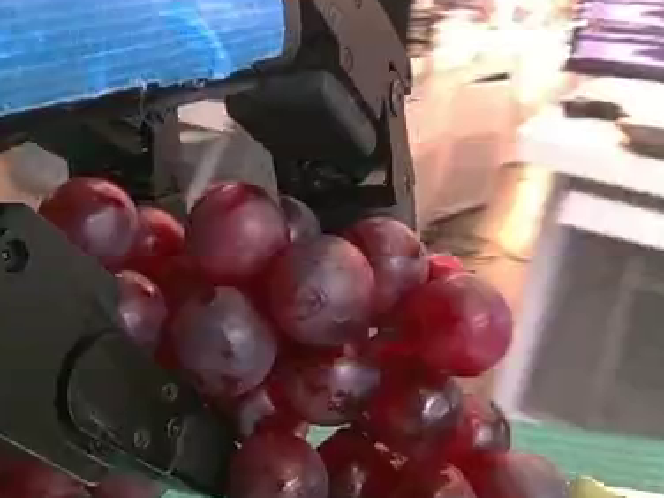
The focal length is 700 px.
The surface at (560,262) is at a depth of 1536 mm.
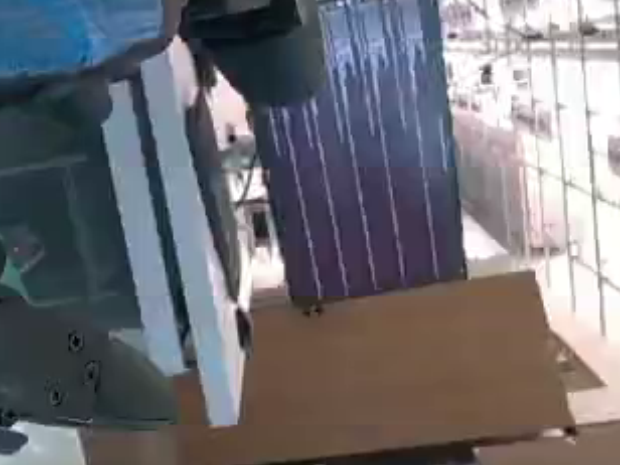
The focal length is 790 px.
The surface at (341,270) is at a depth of 1559 mm.
